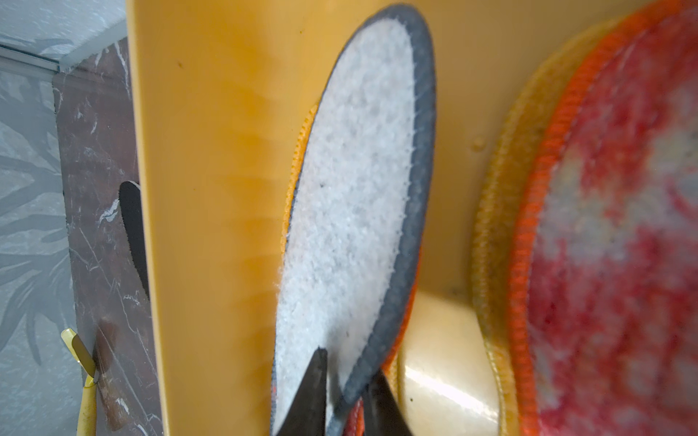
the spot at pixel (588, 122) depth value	67 mm
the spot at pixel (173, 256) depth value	113 mm
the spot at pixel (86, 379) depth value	433 mm
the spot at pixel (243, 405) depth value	144 mm
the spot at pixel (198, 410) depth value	126 mm
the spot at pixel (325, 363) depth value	84 mm
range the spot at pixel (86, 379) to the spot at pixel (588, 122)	696 mm
